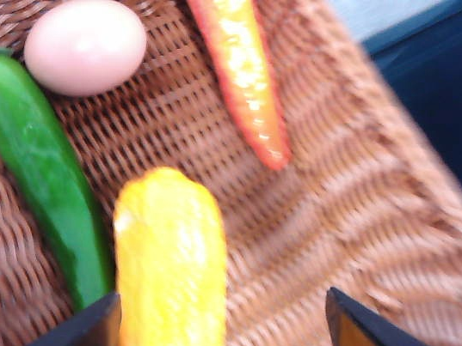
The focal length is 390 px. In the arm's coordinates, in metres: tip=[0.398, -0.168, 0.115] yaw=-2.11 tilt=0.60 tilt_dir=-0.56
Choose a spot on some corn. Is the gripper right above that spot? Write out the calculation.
Corn: pixel (171, 282)
Spot straight below the gripper: (226, 301)
Offset right in the image ≈ -0.022 m
Offset up in the image ≈ 0.006 m
Image right, in the arm's axes = (cos(yaw), sin(yaw)) = (cos(-2.11), sin(-2.11)) = (-0.513, -0.858)
Image up, in the arm's axes = (-sin(yaw), cos(yaw)) = (0.858, -0.513)
Move = offset right × image right + offset up × image up = -0.022 × (-0.513, -0.858) + 0.006 × (0.858, -0.513) = (0.016, 0.016) m
Target = tip + move = (0.398, -0.168) + (0.016, 0.016) = (0.414, -0.152) m
Distance to move = √(0.016² + 0.016²) = 0.023 m
Lined up (within 0.02 m)? 0.023 ≥ 0.02, so no
